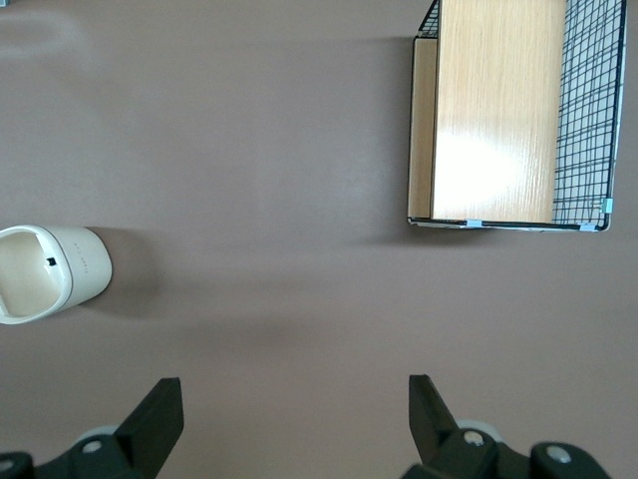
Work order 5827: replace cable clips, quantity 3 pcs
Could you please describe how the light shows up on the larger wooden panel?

There is a bright, glaring reflection on the panel.

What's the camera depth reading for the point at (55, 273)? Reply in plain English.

About 0.52 m from the camera.

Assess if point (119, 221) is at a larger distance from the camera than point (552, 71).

Yes.

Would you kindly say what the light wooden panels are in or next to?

The light wooden panels are in a black wire frame.

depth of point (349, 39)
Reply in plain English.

It's about 0.62 m away.

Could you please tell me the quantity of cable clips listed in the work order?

3 pcs

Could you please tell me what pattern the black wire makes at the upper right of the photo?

The black wire makes a grid pattern.

